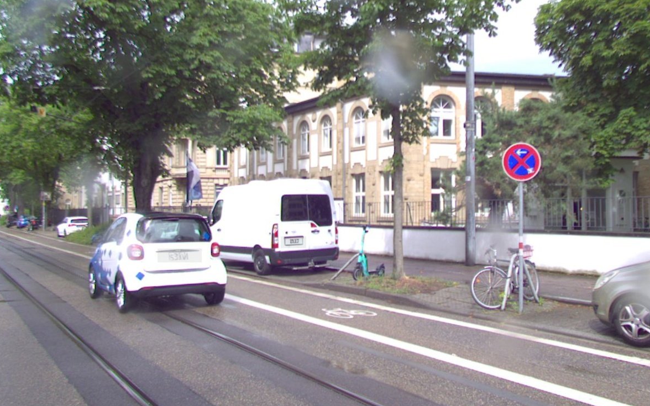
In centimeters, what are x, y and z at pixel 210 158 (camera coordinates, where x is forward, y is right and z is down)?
(5142, -1039, -401)

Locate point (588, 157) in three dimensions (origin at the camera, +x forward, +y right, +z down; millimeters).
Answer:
(18860, 9279, -1546)

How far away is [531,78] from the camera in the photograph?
26250 mm

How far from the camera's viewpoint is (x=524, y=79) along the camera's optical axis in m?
26.3

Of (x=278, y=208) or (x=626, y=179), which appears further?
(x=626, y=179)

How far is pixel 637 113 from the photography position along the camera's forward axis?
18408mm

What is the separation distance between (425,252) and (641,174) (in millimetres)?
17048

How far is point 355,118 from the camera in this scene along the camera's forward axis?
98.5 feet

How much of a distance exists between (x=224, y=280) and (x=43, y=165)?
160 ft

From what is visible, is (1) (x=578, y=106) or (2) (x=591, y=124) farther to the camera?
(1) (x=578, y=106)

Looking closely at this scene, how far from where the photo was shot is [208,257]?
809cm

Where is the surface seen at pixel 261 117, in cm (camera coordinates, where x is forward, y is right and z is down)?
(2137, -242, -318)

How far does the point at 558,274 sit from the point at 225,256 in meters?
8.28

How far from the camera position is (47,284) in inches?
492

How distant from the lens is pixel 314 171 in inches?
1295

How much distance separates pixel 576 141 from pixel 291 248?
11156 mm

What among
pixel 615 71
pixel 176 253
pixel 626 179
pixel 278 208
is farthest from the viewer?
pixel 626 179

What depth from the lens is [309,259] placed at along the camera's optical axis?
563 inches

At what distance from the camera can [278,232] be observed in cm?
1386

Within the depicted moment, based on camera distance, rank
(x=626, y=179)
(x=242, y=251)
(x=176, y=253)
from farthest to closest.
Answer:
1. (x=626, y=179)
2. (x=242, y=251)
3. (x=176, y=253)

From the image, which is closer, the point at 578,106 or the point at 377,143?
the point at 578,106

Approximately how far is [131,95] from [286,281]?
51.1 feet

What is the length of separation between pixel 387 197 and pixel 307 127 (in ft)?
28.4
